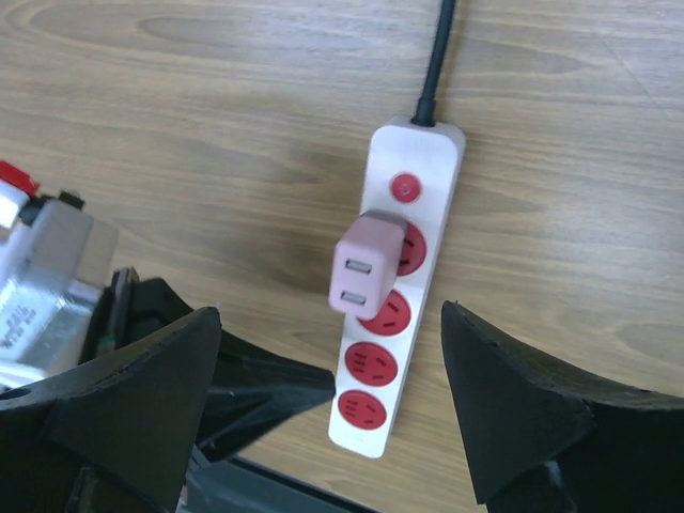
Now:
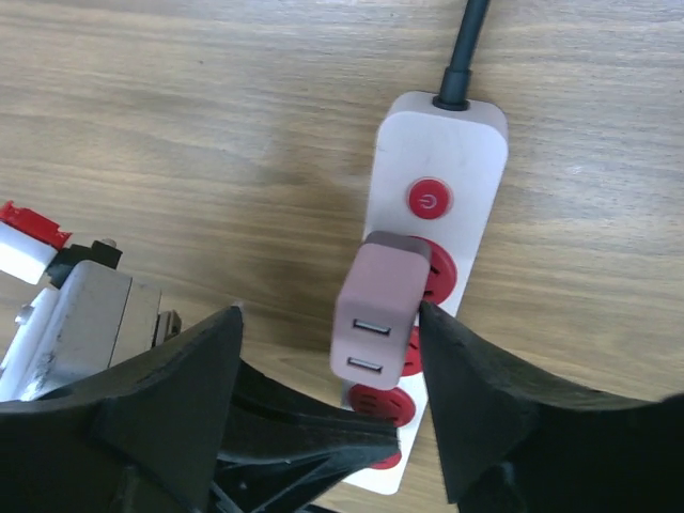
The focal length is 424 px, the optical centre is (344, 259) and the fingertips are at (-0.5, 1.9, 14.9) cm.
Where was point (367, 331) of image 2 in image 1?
[355, 271]
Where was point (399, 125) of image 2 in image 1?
[385, 134]
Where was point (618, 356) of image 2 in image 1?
[560, 330]
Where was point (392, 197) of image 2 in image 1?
[380, 185]
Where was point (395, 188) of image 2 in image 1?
[383, 179]
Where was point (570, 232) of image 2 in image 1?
[515, 223]
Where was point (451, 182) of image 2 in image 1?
[421, 176]
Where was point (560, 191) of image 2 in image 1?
[505, 191]
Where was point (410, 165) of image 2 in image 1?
[393, 162]
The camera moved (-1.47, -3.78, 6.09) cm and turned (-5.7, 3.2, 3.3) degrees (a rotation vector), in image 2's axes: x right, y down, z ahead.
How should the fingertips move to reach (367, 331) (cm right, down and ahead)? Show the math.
In image 1: (355, 271)
Lens distortion: small
Corrected for the turn = (355, 271) rotated by (5.7, -3.2, -3.3) degrees = (331, 229)
Shift in y = 229 − 331 = -102 px
Pixels from centre = 229 − 259 = -30 px
Depth = (focal length × move down − pixels from centre × move ahead) ÷ shift = (424 × (-3.78) − (-30) × 6.09) ÷ (-102) = (-1602.72 − (-182.7)) ÷ (-102) = -1420.02 ÷ (-102) = 13.9 cm
Right of the camera = (x − centre x) × depth ÷ focal length = (367 − 344) × 13.9 ÷ 424 = 0.8 cm
Down from the camera = (y − centre y) × depth ÷ focal length = (331 − 259) × 13.9 ÷ 424 = 2.4 cm
Offset = (right, down, depth) − fingertips = (0.8, 2.4, 13.9) − (-0.5, 1.9, 14.9) = (1.3, 0.5, -1.0) cm
Would closing now pinch that exact spot? yes
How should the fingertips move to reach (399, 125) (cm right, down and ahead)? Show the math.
In image 1: (385, 134)
Lens distortion: small
Corrected for the turn = (385, 134) rotated by (5.7, -3.2, -3.3) degrees = (354, 86)
Shift in x = 354 − 399 = -45 px
Pixels from centre = 354 − 344 = 10 px
Depth = (focal length × move right − pixels from centre × move ahead) ÷ shift = (424 × (-1.47) − 10 × 6.09) ÷ (-45) = (-623.28 − 60.9) ÷ (-45) = -684.18 ÷ (-45) = 15.2 cm
Right of the camera = (x − centre x) × depth ÷ focal length = (399 − 344) × 15.2 ÷ 424 = 2.0 cm
Down from the camera = (y − centre y) × depth ÷ focal length = (125 − 259) × 15.2 ÷ 424 = -4.8 cm
Offset = (right, down, depth) − fingertips = (2.0, -4.8, 15.2) − (-0.5, 1.9, 14.9) = (2.5, -6.7, 0.3) cm
Would closing now pinch that exact spot? no
